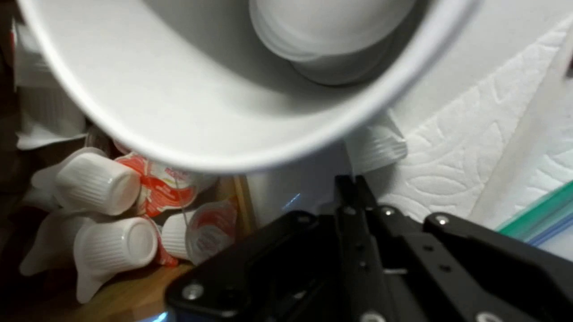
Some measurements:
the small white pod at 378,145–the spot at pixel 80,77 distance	11.5 centimeters
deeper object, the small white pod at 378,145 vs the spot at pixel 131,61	the small white pod at 378,145
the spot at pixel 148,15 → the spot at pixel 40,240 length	15.5 centimeters
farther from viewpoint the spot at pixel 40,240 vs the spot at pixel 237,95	the spot at pixel 40,240
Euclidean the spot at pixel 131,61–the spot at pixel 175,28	2.2 centimeters
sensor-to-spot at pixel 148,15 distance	8.6 centimeters
